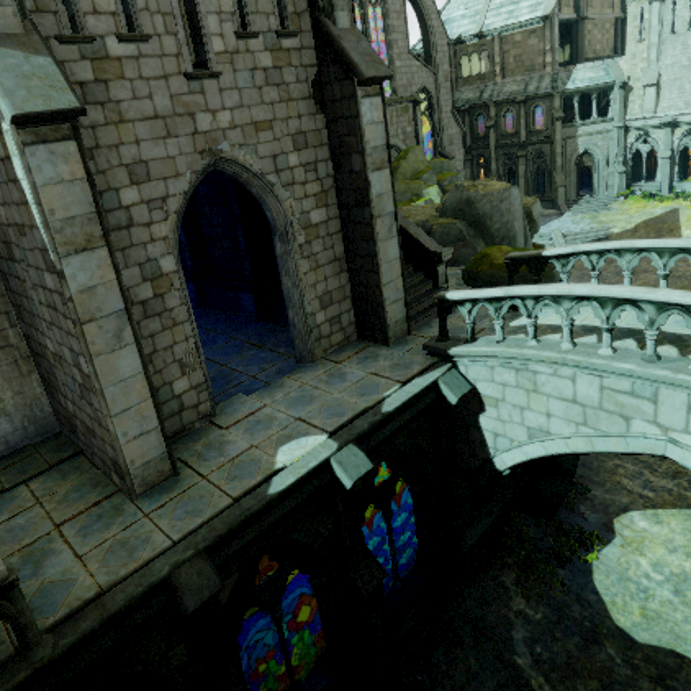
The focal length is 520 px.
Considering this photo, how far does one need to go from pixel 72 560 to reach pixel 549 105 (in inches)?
1743

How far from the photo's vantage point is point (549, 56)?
40.0 meters

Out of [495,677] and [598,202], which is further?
[598,202]

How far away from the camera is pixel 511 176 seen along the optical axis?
159ft

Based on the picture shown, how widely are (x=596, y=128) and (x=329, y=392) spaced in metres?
40.4

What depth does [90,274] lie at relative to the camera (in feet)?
24.4

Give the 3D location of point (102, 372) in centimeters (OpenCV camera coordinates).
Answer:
(-374, 40, 787)

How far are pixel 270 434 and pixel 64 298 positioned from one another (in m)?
4.43

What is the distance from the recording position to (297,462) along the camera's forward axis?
9.12 m

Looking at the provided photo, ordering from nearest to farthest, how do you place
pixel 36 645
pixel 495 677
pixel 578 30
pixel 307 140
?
1. pixel 36 645
2. pixel 307 140
3. pixel 495 677
4. pixel 578 30

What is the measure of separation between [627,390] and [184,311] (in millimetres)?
8017

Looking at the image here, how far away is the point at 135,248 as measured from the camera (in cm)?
886

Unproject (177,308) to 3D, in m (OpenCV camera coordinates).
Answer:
(-3.19, -0.72, 9.69)

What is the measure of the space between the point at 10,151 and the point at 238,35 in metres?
4.90

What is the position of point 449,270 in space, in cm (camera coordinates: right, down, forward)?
(332, -247, 1707)

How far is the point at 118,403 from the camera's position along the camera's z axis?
321 inches

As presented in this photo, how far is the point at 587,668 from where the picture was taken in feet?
38.9

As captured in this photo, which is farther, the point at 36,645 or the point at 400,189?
the point at 400,189

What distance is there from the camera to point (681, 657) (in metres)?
11.9

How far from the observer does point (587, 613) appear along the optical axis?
13.0m

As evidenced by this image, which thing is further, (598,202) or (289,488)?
(598,202)

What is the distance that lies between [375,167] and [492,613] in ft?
34.2

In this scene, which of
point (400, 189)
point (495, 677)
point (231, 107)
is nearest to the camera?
point (231, 107)
